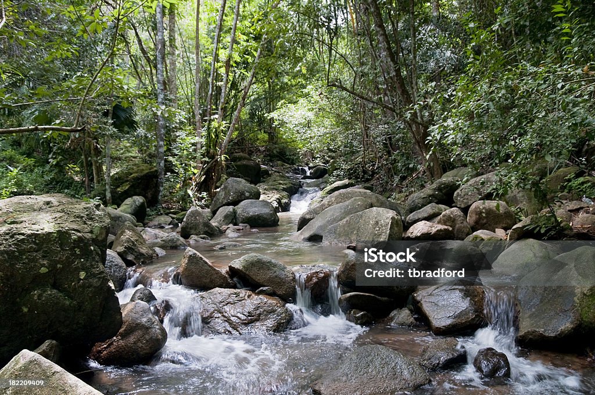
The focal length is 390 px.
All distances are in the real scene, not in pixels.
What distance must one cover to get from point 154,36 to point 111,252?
12.7 m

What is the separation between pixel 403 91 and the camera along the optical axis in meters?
8.84

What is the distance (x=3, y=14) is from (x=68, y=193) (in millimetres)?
7845

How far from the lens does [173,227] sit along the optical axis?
10.7 m

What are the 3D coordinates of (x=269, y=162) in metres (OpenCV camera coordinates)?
(-1.54, -1.89, 21.05)

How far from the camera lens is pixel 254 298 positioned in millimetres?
4973

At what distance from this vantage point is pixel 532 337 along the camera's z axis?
3.86 metres

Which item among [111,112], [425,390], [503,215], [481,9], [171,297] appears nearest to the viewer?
[425,390]

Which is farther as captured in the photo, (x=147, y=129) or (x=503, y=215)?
(x=147, y=129)

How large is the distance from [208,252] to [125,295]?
220 cm

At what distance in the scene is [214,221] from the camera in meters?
10.9

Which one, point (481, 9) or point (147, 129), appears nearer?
point (481, 9)

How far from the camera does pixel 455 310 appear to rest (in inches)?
174

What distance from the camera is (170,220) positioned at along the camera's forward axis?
10969mm

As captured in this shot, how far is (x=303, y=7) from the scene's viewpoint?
9.77 m

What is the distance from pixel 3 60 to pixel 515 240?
920 cm

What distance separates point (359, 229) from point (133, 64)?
10140 millimetres

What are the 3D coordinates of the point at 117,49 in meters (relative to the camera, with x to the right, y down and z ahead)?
(-2.73, -2.25, 5.84)

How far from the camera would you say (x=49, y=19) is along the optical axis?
25.2 ft

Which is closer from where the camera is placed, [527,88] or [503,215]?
[527,88]

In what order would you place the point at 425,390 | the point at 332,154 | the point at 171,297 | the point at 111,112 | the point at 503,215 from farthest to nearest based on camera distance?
the point at 332,154 → the point at 111,112 → the point at 503,215 → the point at 171,297 → the point at 425,390

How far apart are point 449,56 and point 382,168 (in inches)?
153

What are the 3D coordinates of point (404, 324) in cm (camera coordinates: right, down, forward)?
(130, 154, 469)
